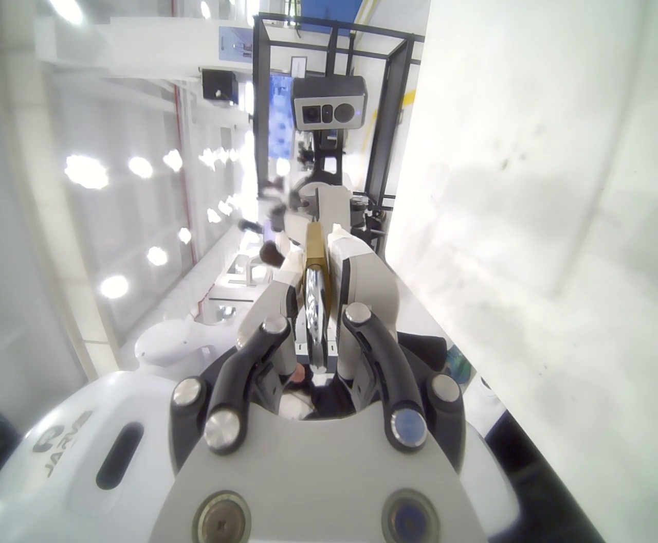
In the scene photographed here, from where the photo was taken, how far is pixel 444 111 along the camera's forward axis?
15.56 inches

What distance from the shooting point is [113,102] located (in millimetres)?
3284

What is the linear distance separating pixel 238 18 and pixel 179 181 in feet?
9.68

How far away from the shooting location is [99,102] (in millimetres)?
3092

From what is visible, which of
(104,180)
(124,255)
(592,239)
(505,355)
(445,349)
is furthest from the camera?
(124,255)

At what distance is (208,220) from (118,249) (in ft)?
6.79

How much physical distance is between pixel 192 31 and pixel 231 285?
4.12 m

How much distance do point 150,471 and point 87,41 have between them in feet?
15.30

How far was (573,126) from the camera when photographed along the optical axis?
0.19m

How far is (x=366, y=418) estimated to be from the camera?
6.1cm

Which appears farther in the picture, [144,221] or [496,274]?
[144,221]

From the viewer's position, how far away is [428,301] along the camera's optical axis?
0.42 m

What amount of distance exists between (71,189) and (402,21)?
4172mm

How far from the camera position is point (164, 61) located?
2962 mm

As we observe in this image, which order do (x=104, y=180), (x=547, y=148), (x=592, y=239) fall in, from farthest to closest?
(x=104, y=180) → (x=547, y=148) → (x=592, y=239)

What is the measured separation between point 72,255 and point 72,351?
1538mm

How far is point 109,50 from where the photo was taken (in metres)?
2.78

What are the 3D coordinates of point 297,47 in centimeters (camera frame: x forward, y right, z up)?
(112.1, -13.1, 100.5)

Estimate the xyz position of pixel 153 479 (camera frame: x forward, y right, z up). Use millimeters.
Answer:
(233, -177, -225)

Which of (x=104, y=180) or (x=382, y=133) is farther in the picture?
(x=104, y=180)

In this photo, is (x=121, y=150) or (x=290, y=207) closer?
(x=290, y=207)

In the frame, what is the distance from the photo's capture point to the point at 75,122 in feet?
9.44

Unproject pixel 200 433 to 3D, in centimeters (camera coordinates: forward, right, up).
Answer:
(6.2, -3.3, -4.5)
